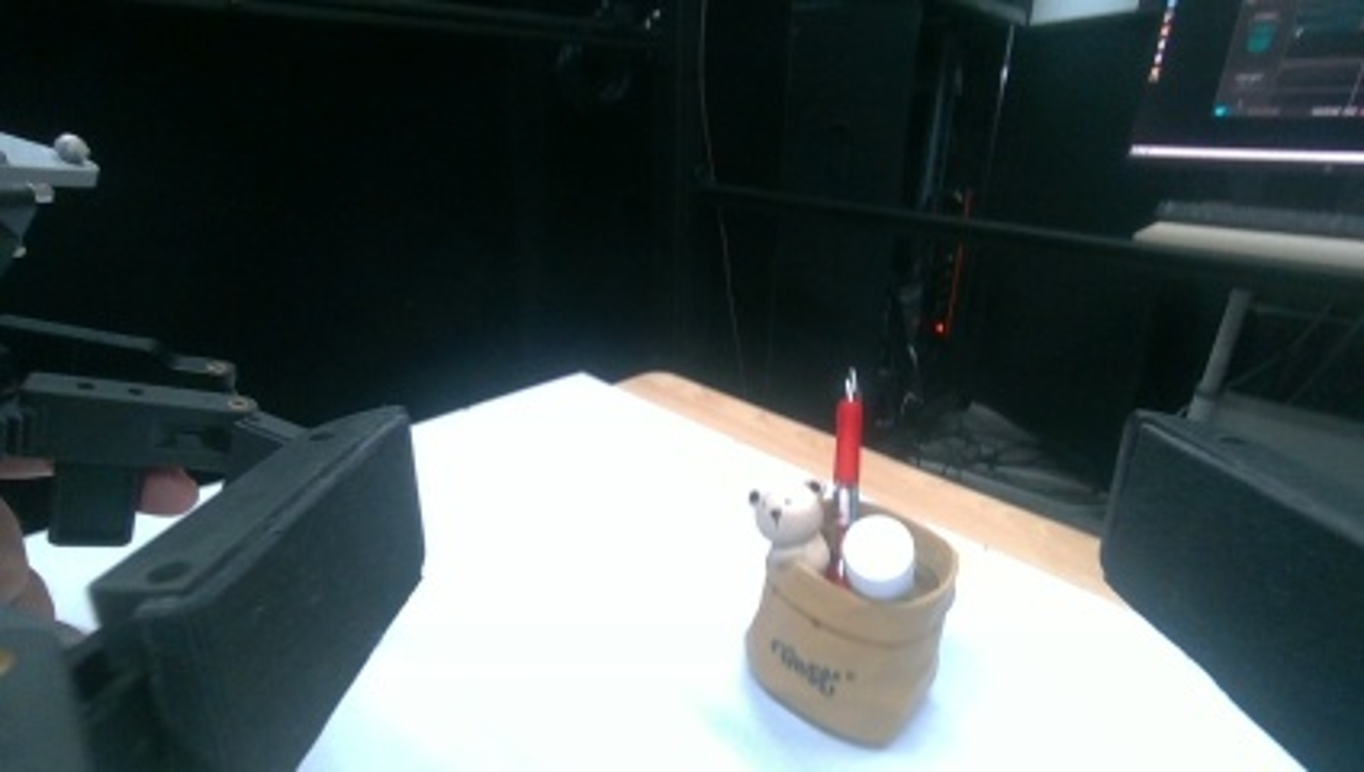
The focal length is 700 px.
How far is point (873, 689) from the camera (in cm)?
27.7
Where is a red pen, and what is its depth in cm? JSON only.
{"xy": [850, 406], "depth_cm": 32.1}
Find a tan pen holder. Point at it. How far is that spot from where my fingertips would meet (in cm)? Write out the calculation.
Where the fingertips would meet: pixel (739, 427), depth: about 11.2 cm
Tan pen holder: pixel (841, 648), depth: about 27.5 cm
Ahead = object depth - fingertip depth = 27.5 - 11.2 = 16.3 cm
Right of the fingertips: about 5.3 cm
Down from the fingertips: about 9.7 cm
Distance = sqrt(ahead^2 + right^2 + down^2) = sqrt(16.3^2 + 5.3^2 + 9.7^2) = 19.7 cm
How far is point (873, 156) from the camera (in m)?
1.497
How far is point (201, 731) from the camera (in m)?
0.053
